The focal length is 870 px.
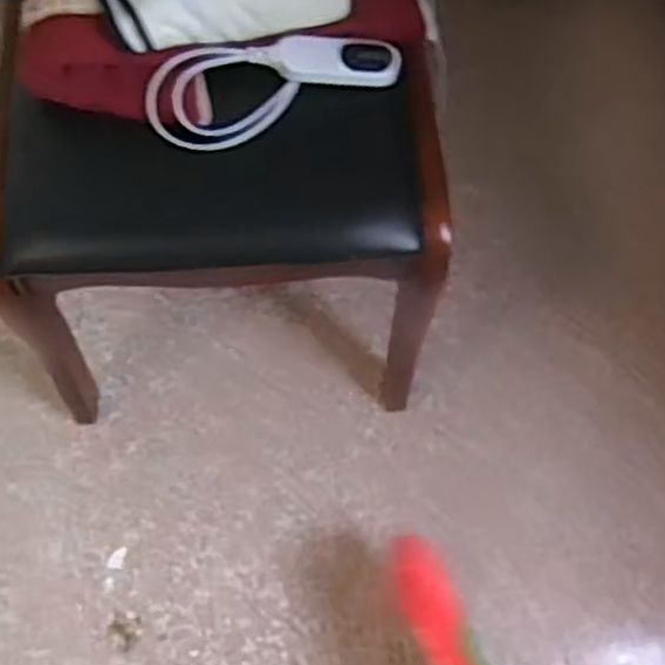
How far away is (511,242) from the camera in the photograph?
1380 mm

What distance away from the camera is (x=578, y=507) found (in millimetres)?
1114

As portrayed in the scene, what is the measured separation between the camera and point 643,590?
3.568 ft

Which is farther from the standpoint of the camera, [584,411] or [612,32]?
[612,32]

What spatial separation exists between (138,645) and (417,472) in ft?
1.311

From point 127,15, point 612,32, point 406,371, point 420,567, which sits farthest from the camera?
point 612,32

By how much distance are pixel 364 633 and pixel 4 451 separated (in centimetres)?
50.8

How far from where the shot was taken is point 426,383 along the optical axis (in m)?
1.172

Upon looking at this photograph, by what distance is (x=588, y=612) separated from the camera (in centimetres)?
107.6

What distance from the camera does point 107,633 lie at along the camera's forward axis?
103.9cm

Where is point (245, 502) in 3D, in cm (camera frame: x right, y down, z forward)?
(-11.1, 21.5, 110.5)

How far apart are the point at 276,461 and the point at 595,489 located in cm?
40.6

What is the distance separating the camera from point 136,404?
1137 mm

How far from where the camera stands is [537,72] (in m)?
1.424

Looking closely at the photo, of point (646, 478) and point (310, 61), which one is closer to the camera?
point (310, 61)

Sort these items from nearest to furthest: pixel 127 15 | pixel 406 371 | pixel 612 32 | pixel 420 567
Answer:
pixel 127 15, pixel 420 567, pixel 406 371, pixel 612 32

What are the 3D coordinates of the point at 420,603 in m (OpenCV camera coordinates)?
(0.090, 0.276, 0.901)

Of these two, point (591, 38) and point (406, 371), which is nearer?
point (406, 371)

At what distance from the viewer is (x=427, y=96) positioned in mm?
831

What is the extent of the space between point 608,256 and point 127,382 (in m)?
0.735

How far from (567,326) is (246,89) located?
0.652 metres

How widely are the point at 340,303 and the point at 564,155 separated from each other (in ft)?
1.569

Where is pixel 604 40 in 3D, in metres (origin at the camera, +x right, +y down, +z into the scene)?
(0.432, -0.465, 1.381)
